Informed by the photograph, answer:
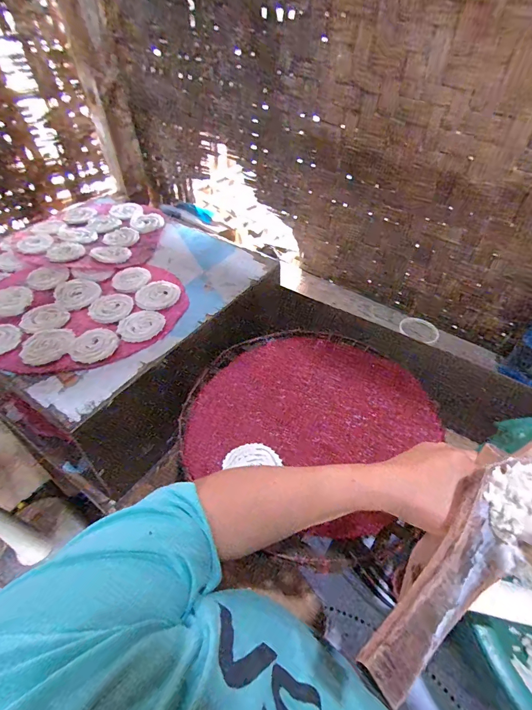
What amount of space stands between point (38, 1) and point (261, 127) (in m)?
0.60

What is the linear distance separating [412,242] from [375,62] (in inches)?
13.03

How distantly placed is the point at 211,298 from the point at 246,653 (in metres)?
0.55

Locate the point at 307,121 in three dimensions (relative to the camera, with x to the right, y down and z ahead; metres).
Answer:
(0.089, -0.504, 0.780)

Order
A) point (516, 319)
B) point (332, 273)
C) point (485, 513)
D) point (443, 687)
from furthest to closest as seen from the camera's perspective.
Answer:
1. point (332, 273)
2. point (516, 319)
3. point (443, 687)
4. point (485, 513)

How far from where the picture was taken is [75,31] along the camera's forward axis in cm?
87.6

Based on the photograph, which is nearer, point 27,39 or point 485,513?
point 485,513

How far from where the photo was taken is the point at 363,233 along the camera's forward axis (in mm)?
854

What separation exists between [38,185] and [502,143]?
117.7 cm

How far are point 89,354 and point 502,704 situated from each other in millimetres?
754

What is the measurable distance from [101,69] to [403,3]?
2.617 ft

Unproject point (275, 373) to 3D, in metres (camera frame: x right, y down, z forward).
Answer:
(0.016, 0.031, 0.605)

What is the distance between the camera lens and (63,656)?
0.558 feet

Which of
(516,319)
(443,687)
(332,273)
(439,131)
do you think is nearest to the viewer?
(443,687)

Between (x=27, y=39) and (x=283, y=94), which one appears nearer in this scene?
(x=283, y=94)

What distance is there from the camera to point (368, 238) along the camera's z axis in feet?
2.79

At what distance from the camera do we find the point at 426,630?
0.21m

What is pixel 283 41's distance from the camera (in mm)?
707

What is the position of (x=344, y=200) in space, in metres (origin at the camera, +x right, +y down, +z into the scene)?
(0.181, -0.355, 0.833)

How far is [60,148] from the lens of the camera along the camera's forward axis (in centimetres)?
106.1

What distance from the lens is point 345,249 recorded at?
0.92 metres

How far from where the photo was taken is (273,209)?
1.00 metres
